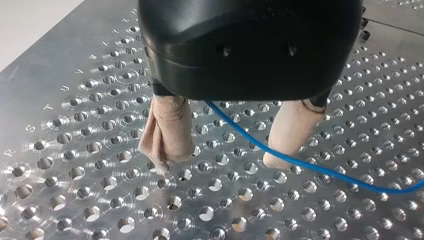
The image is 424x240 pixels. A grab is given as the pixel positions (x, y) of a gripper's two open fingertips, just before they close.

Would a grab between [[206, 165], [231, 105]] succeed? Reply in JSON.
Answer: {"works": true}

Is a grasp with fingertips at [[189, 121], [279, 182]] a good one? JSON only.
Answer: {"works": true}

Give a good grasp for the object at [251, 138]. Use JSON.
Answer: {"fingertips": [[190, 117], [280, 172]]}

